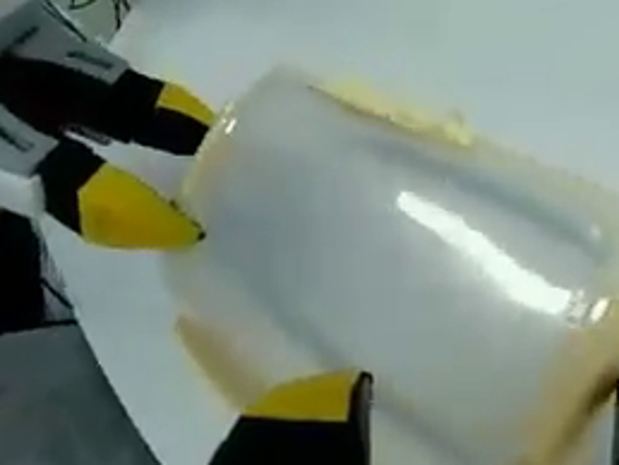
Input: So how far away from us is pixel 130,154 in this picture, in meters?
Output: Maybe 0.437 meters.
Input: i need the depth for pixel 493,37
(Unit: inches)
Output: That's 8.9 inches.
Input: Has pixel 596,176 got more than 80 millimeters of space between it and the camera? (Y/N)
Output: Y
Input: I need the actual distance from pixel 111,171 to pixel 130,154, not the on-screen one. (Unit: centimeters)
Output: Around 26.5 centimeters.
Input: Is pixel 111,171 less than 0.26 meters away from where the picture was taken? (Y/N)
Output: Y
